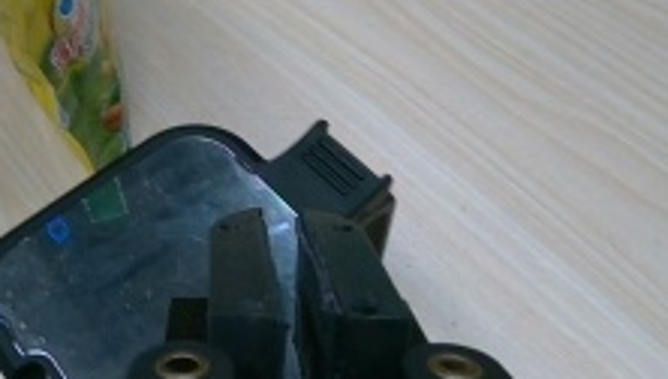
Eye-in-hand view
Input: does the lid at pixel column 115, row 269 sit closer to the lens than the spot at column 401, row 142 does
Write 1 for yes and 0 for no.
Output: 1
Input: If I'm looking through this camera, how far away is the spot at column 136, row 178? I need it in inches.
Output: 6.0 inches from the camera.
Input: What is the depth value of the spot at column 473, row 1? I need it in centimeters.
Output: The camera is 31.5 centimeters from the spot at column 473, row 1.
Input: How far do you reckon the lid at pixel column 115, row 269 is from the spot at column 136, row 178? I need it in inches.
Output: It's about 0.9 inches.
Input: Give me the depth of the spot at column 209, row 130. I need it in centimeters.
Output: I'd say 15.9 centimeters.
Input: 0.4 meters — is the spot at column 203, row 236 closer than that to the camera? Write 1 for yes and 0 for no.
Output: 1
